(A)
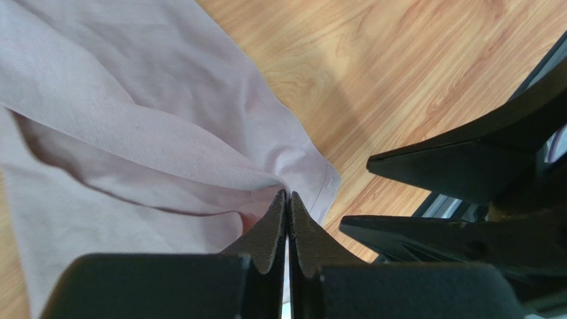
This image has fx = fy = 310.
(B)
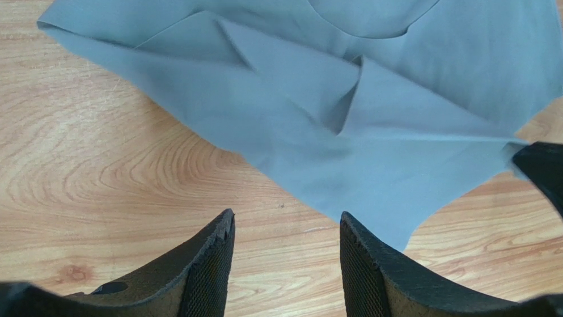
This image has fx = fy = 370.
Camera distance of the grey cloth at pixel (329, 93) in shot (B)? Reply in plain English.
Estimated at 7.5 inches.
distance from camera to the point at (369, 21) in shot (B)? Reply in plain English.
Maybe 7.5 inches.
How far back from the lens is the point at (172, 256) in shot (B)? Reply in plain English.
Around 3.8 inches.
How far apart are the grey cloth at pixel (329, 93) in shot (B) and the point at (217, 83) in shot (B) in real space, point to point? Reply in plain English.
Just about 2.2 inches.
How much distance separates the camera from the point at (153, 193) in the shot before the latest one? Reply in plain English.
About 6.9 inches from the camera.
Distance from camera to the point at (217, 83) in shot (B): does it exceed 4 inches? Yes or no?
yes
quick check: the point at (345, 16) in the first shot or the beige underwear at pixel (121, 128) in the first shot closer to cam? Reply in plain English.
Looks like the beige underwear at pixel (121, 128) in the first shot.
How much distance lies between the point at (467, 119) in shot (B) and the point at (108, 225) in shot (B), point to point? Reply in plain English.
About 7.9 inches, straight-line.
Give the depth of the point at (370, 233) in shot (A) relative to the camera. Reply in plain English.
Its depth is about 6.6 inches.
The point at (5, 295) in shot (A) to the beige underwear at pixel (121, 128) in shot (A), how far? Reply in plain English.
~3.8 inches
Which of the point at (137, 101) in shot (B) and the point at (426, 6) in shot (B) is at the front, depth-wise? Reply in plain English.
The point at (137, 101) in shot (B), by the look of it.
